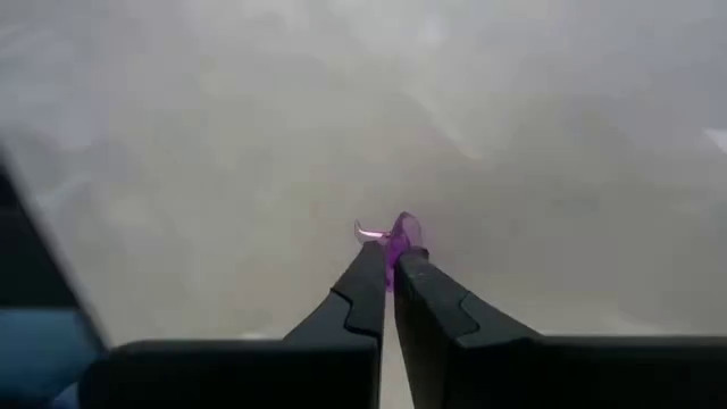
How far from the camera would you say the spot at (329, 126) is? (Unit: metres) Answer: 0.123 m.
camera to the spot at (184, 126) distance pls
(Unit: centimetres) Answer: 15.7 cm.
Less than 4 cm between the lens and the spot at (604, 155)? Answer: No.
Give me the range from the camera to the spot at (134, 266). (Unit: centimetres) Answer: 19.0 cm.
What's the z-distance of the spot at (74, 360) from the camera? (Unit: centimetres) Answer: 23.4 cm.
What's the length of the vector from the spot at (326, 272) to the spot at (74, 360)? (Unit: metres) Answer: 0.213 m.
